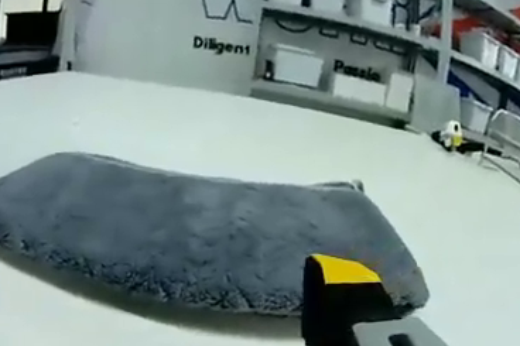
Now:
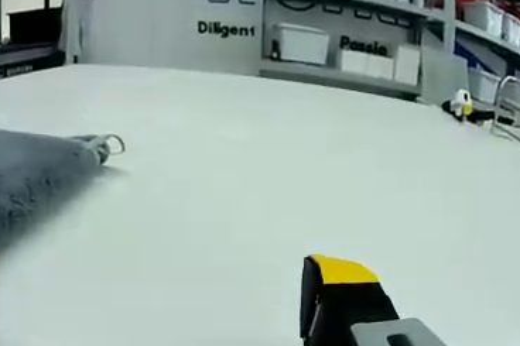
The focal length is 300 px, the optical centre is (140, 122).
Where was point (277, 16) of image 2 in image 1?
[273, 36]
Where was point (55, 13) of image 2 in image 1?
[53, 17]
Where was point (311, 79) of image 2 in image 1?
[302, 102]
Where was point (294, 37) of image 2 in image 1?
[289, 58]
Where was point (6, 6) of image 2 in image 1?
[4, 5]
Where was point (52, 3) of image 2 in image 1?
[51, 6]
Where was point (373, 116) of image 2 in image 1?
[363, 144]
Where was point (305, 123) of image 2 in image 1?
[295, 149]
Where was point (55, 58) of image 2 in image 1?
[49, 63]
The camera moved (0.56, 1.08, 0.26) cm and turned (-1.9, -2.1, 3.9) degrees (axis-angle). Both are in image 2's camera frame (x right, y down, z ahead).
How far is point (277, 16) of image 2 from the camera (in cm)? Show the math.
Match in image 1: (273, 36)
Lens distortion: too large to triangulate
Estimated depth ≈ 227.1 cm
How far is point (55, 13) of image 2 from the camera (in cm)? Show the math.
Match in image 1: (53, 17)
Lens distortion: too large to triangulate
Estimated depth ≈ 357.6 cm
